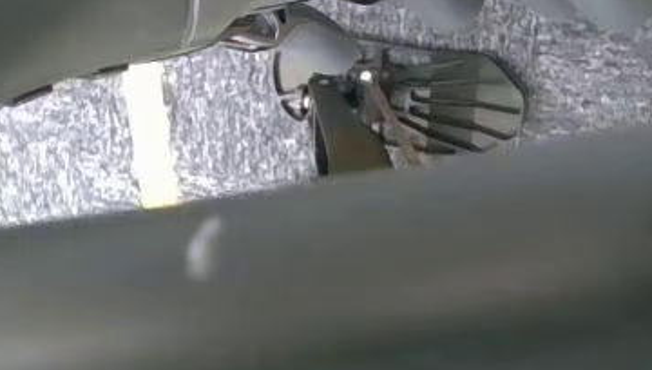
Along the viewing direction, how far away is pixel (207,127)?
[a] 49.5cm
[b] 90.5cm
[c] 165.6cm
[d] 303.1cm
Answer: b
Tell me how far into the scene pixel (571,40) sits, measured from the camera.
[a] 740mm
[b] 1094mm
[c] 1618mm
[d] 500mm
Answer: a
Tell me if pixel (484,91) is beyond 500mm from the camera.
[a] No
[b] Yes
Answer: b
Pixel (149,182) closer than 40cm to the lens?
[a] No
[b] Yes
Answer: a
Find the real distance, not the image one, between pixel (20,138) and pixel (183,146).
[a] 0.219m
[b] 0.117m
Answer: a
